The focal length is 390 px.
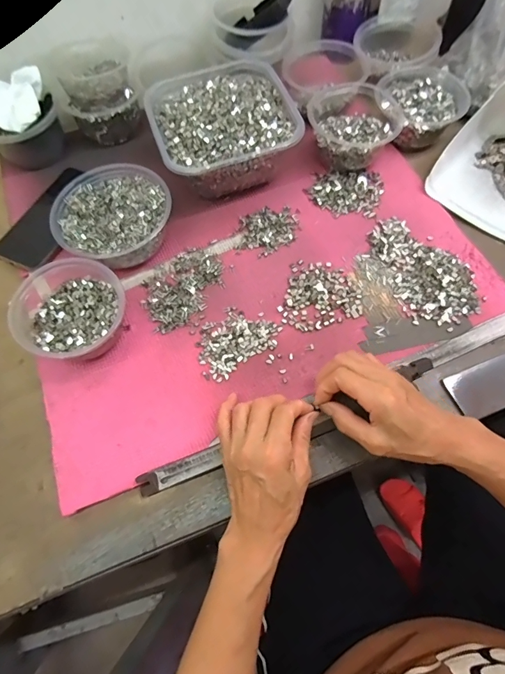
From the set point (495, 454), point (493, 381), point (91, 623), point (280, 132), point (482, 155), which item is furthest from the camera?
point (91, 623)

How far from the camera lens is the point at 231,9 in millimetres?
540

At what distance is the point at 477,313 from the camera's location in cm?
42.9

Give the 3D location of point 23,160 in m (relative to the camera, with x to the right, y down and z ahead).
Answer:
(-0.316, -0.244, 0.537)

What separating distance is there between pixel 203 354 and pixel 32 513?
22.6cm

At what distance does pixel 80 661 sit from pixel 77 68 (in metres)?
1.185

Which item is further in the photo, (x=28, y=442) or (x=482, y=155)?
(x=482, y=155)

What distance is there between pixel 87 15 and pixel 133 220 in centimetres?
32.3

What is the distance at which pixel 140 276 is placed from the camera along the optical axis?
47.3cm

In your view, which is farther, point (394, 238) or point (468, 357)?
point (394, 238)

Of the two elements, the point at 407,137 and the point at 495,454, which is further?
the point at 407,137

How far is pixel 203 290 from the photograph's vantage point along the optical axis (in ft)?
1.505

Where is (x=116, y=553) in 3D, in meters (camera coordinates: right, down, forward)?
(-0.128, 0.203, 0.365)

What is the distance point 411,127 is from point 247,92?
0.219 metres

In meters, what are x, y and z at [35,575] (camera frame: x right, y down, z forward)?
(-0.199, 0.219, 0.357)

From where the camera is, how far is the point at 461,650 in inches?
12.73

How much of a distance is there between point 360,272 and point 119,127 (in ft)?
1.285

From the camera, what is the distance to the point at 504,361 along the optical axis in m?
0.411

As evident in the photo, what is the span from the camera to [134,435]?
15.61 inches

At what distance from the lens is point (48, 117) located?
1.666ft

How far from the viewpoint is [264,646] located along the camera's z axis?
48.5cm

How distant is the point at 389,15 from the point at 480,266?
1.362 ft

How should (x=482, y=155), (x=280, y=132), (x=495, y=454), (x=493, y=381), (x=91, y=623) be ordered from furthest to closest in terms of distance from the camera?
1. (x=91, y=623)
2. (x=482, y=155)
3. (x=280, y=132)
4. (x=493, y=381)
5. (x=495, y=454)
